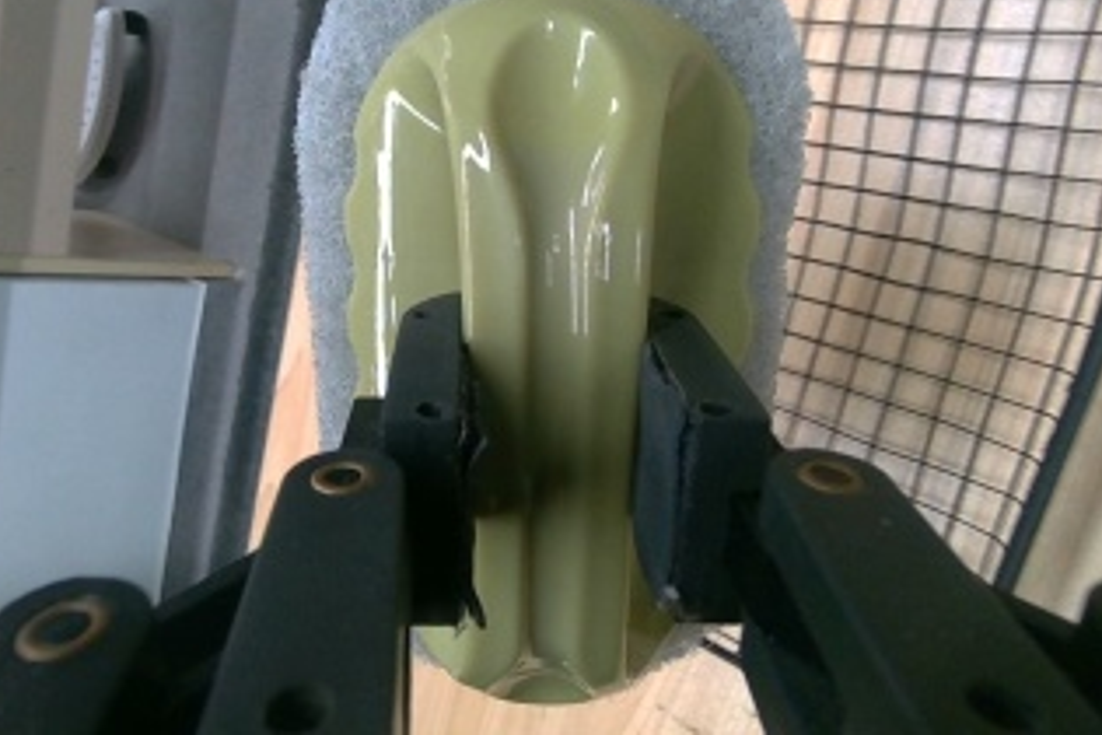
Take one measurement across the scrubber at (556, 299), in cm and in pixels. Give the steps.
Actual size: about 7.4 cm
Edge pixels: (311, 273), (780, 323)
Apparent size = sqrt((780 - 311)^2 + (323 - 273)^2) = 472 px
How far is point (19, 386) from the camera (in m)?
1.211
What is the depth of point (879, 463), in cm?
24.7
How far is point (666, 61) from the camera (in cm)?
8.9
